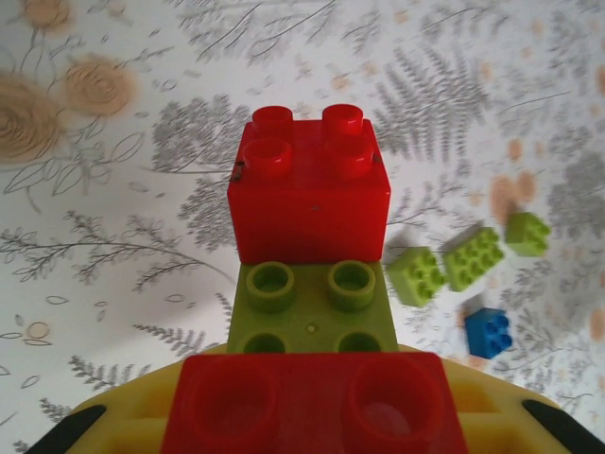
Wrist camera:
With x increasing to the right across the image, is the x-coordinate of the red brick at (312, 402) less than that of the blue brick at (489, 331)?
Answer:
Yes.
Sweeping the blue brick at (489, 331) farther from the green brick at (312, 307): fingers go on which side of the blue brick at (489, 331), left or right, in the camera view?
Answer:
Left.
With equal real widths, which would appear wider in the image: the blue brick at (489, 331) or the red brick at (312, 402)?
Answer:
The red brick.
